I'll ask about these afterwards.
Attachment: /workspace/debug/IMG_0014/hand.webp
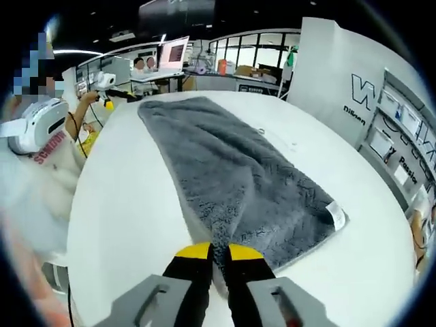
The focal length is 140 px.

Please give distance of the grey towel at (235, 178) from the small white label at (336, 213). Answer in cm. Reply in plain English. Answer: 19.1 centimetres
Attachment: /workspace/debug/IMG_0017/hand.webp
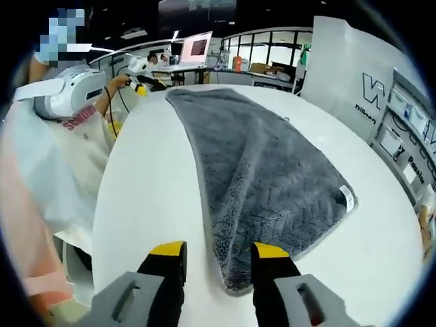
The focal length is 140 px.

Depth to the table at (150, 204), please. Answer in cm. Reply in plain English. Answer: Somewhere near 17.5 centimetres.
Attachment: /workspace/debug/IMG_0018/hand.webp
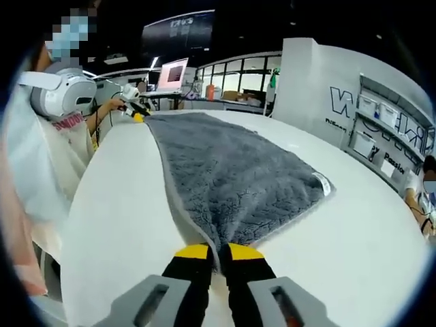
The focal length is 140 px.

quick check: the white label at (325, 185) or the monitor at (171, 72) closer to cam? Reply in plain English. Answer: The white label, it seems.
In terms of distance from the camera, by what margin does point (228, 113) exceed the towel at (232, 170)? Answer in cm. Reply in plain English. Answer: Close to 72.8 centimetres.
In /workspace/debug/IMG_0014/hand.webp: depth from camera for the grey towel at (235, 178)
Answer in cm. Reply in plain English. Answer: 22.9 centimetres or so.
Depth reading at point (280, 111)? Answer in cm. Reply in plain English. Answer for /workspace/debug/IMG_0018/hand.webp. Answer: It's 254.2 centimetres away.
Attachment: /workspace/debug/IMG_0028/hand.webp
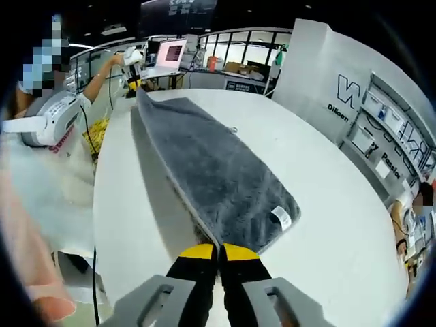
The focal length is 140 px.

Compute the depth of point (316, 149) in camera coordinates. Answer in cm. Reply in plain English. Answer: Roughly 56.7 centimetres.
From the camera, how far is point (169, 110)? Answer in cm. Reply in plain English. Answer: Maybe 49.7 centimetres.
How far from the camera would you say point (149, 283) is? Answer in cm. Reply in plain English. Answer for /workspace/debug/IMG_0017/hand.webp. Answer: That's 5.0 centimetres.
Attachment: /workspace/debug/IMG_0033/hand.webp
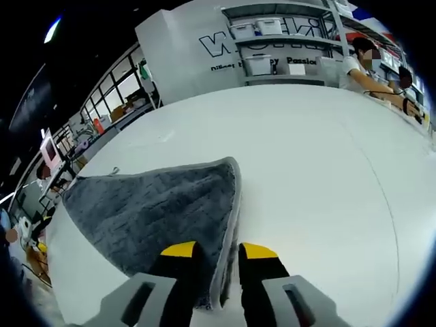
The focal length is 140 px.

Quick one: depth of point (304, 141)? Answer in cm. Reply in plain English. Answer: I'd say 20.9 centimetres.
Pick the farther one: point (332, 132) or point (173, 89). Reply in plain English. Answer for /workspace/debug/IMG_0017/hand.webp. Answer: Point (173, 89) is more distant.
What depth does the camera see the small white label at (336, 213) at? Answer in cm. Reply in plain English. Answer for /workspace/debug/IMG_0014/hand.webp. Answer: Around 17.7 centimetres.
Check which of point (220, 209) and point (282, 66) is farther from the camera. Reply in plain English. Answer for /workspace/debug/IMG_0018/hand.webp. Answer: I think point (282, 66).
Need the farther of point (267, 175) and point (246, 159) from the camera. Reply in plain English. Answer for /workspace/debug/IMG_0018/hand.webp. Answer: Point (246, 159), I'd say.
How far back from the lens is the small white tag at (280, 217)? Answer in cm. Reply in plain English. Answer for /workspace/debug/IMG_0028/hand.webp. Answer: Approximately 26.4 centimetres.
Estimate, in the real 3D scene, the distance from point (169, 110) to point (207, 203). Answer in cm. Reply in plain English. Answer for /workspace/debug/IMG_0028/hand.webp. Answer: approx 42.2 centimetres
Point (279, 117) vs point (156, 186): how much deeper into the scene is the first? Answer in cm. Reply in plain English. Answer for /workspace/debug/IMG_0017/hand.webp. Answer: 21.4 centimetres.
